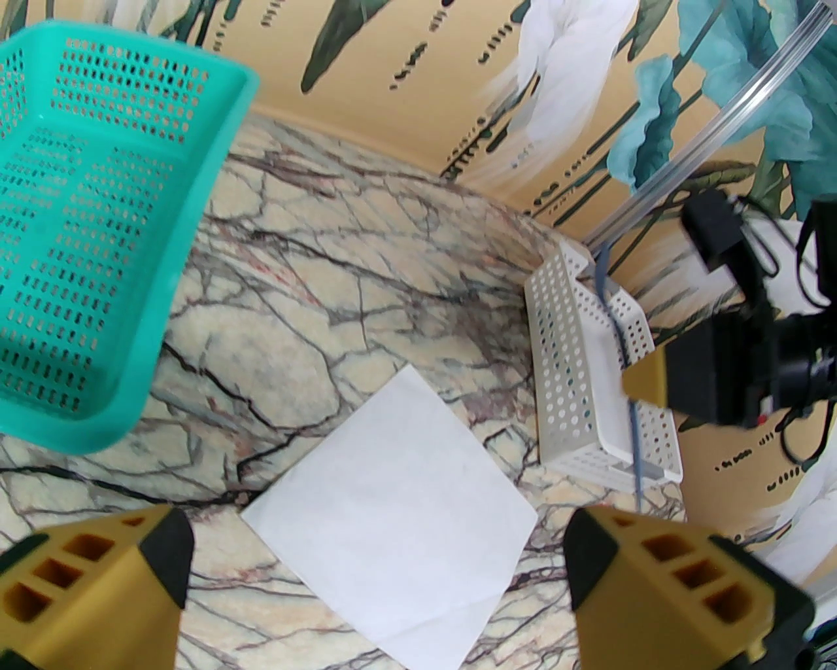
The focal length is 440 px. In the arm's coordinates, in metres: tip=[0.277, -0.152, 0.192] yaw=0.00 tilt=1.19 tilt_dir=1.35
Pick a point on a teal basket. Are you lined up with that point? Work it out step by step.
Teal basket: pixel (118, 126)
Going straight down, the gripper lands at: (214, 564)
Gap right in the picture ≈ -0.181 m
Gap up in the picture ≈ 0.334 m
Picture right, in the arm's axes = (cos(yaw), sin(yaw)) = (cos(0.00), sin(0.00)) = (1.000, 0.000)
Picture up, in the arm's axes = (-sin(yaw), cos(yaw)) = (0.000, 1.000)
Move = gap right × picture right + gap up × picture up = -0.181 × (1.000, 0.000) + 0.334 × (0.000, 1.000) = (-0.181, 0.334) m
New position = tip + move = (0.277, -0.152) + (-0.181, 0.334) = (0.096, 0.182) m
Distance to move = √((-0.181)² + 0.334²) = 0.380 m
Lined up (within 0.02 m)? 0.380 ≥ 0.02, so no
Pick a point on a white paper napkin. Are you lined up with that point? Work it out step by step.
White paper napkin: pixel (399, 522)
Going straight down, the gripper lands at: (214, 564)
Gap right in the picture ≈ 0.131 m
Gap up in the picture ≈ 0.044 m
Picture right, in the arm's axes = (cos(yaw), sin(yaw)) = (cos(0.00), sin(0.00)) = (1.000, 0.000)
Picture up, in the arm's axes = (-sin(yaw), cos(yaw)) = (0.000, 1.000)
Move = gap right × picture right + gap up × picture up = 0.131 × (1.000, 0.000) + 0.044 × (0.000, 1.000) = (0.131, 0.044) m
New position = tip + move = (0.277, -0.152) + (0.131, 0.044) = (0.408, -0.108) m
Distance to move = √(0.131² + 0.044²) = 0.138 m
Lined up (within 0.02 m)? 0.138 ≥ 0.02, so no
